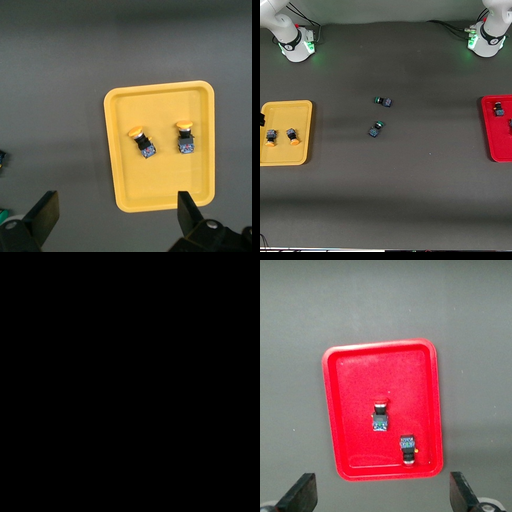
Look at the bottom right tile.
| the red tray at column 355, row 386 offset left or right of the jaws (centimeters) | left: 9.6 |
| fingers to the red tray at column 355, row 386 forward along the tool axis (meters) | 0.407 |
